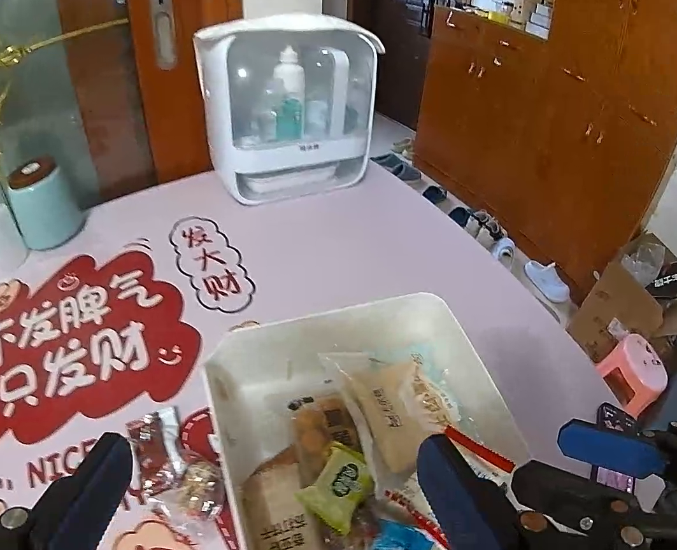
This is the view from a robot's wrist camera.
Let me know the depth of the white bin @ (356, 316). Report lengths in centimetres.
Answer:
38.0 cm
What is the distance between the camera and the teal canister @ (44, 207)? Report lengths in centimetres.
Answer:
47.5 cm
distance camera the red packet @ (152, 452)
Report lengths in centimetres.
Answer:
31.0 cm
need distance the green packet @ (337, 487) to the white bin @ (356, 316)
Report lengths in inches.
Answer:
6.6 in
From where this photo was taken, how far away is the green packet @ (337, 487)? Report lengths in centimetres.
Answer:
26.2 cm
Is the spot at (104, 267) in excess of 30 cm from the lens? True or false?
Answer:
true
